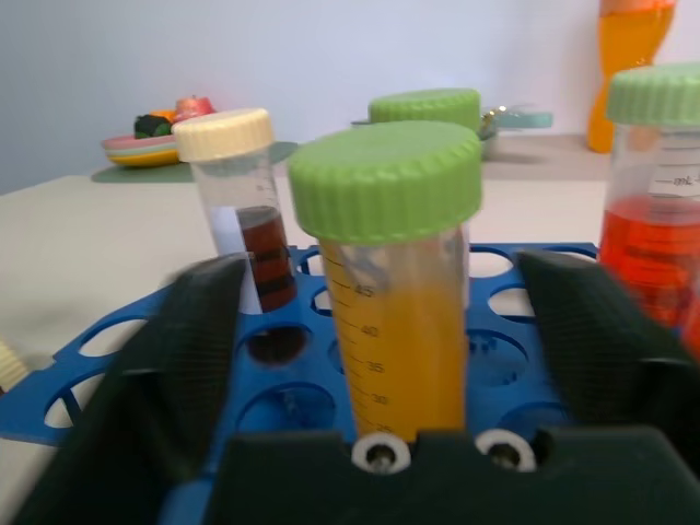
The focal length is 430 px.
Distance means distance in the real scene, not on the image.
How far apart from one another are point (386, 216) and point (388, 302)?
0.018 m

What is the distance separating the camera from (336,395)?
0.126 meters

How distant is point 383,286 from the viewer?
0.075 m

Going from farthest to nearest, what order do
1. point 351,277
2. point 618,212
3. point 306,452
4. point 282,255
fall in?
point 282,255 > point 618,212 > point 351,277 > point 306,452

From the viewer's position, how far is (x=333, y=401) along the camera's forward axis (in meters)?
0.127

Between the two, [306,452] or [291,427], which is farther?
[291,427]

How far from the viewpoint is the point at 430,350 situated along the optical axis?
8.5 centimetres

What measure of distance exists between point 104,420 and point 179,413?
0.038 ft

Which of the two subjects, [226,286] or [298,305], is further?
[298,305]

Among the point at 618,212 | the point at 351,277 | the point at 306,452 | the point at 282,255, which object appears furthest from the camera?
the point at 282,255

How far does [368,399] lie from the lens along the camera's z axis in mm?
93

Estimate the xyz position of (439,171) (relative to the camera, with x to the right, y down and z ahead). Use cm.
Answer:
(1.4, -1.4, 6.6)

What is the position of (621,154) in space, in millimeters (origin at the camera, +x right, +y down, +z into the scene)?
(82, -32, 128)

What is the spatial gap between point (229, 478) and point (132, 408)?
0.024 m

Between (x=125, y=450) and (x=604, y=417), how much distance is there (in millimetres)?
74

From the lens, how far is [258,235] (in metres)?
0.156

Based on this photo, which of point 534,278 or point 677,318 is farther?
point 677,318

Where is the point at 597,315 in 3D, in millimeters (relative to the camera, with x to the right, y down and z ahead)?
(42, 9, 72)

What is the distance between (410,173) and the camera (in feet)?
0.214

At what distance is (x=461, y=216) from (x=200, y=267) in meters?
0.052

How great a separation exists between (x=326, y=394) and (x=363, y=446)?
0.263ft

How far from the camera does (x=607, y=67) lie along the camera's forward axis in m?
0.432

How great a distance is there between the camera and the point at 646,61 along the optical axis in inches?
16.37
